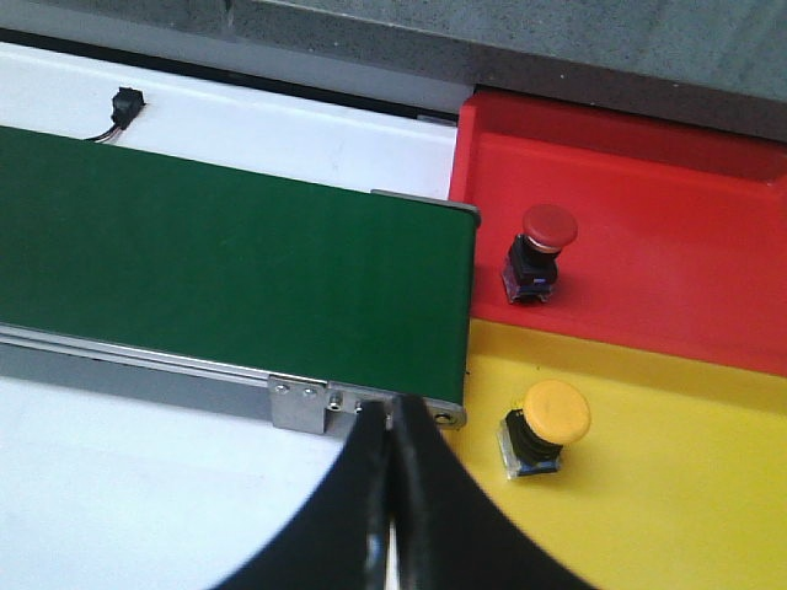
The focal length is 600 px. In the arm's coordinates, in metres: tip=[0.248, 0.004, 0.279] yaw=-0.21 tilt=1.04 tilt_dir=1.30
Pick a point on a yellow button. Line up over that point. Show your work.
Yellow button: at (556, 411)
Spot straight below the gripper: below the image
Error right in the image ≈ 0.104 m
Error up in the image ≈ 0.104 m
Image right, in the arm's axes = (cos(yaw), sin(yaw)) = (cos(-0.21), sin(-0.21)) = (0.978, -0.208)
Image up, in the arm's axes = (-sin(yaw), cos(yaw)) = (0.208, 0.978)
Move = error right × image right + error up × image up = 0.104 × (0.978, -0.208) + 0.104 × (0.208, 0.978) = (0.123, 0.080) m
Goal = tip + move = (0.248, 0.004) + (0.123, 0.080) = (0.371, 0.084) m
Distance to move = √(0.123² + 0.080²) = 0.147 m
Lined up to begin with (within 0.02 m)? 0.147 ≥ 0.02, so no
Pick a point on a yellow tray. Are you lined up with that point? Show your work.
Yellow tray: at (668, 498)
Spot straight below the gripper: below the image
Error right in the image ≈ 0.193 m
Error up in the image ≈ 0.085 m
Image right, in the arm's axes = (cos(yaw), sin(yaw)) = (cos(-0.21), sin(-0.21)) = (0.978, -0.208)
Image up, in the arm's axes = (-sin(yaw), cos(yaw)) = (0.208, 0.978)
Move = error right × image right + error up × image up = 0.193 × (0.978, -0.208) + 0.085 × (0.208, 0.978) = (0.206, 0.043) m
Goal = tip + move = (0.248, 0.004) + (0.206, 0.043) = (0.454, 0.047) m
Distance to move = √(0.206² + 0.043²) = 0.210 m
Lined up (within 0.02 m)? 0.210 ≥ 0.02, so no
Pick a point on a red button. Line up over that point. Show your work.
Red button: at (547, 224)
Spot straight below the gripper: below the image
Error right in the image ≈ 0.119 m
Error up in the image ≈ 0.237 m
Image right, in the arm's axes = (cos(yaw), sin(yaw)) = (cos(-0.21), sin(-0.21)) = (0.978, -0.208)
Image up, in the arm's axes = (-sin(yaw), cos(yaw)) = (0.208, 0.978)
Move = error right × image right + error up × image up = 0.119 × (0.978, -0.208) + 0.237 × (0.208, 0.978) = (0.166, 0.207) m
Goal = tip + move = (0.248, 0.004) + (0.166, 0.207) = (0.414, 0.211) m
Distance to move = √(0.166² + 0.207²) = 0.265 m
Lined up to begin with (within 0.02 m)? 0.265 ≥ 0.02, so no
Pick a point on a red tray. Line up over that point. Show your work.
Red tray: at (673, 269)
Spot straight below the gripper: below the image
Error right in the image ≈ 0.250 m
Error up in the image ≈ 0.269 m
Image right, in the arm's axes = (cos(yaw), sin(yaw)) = (cos(-0.21), sin(-0.21)) = (0.978, -0.208)
Image up, in the arm's axes = (-sin(yaw), cos(yaw)) = (0.208, 0.978)
Move = error right × image right + error up × image up = 0.250 × (0.978, -0.208) + 0.269 × (0.208, 0.978) = (0.300, 0.211) m
Goal = tip + move = (0.248, 0.004) + (0.300, 0.211) = (0.548, 0.215) m
Distance to move = √(0.300² + 0.211²) = 0.367 m
Lined up to begin with (within 0.02 m)? 0.367 ≥ 0.02, so no
